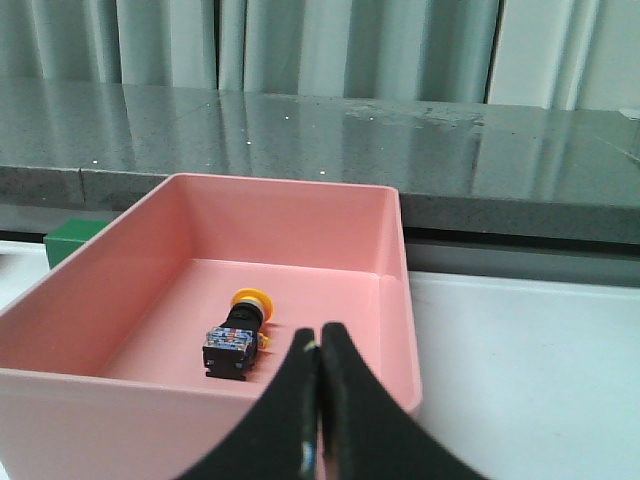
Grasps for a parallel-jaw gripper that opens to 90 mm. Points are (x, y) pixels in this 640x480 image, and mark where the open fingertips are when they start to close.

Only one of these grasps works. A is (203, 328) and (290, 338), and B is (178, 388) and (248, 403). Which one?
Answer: A

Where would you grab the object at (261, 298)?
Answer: [[203, 330], [285, 349]]

